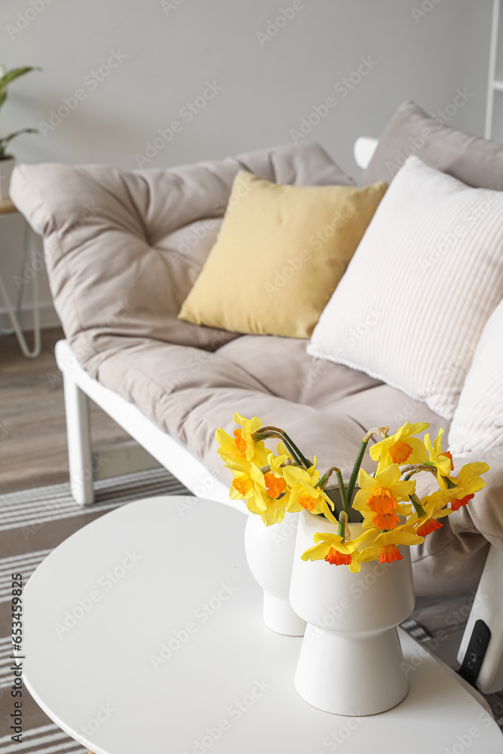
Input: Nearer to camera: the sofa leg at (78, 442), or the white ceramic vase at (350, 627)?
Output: The white ceramic vase
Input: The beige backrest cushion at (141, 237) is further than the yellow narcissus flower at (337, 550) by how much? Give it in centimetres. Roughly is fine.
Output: 103 cm
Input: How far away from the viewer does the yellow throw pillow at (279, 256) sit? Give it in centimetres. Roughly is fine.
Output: 229 cm
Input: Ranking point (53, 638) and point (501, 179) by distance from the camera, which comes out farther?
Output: Point (501, 179)
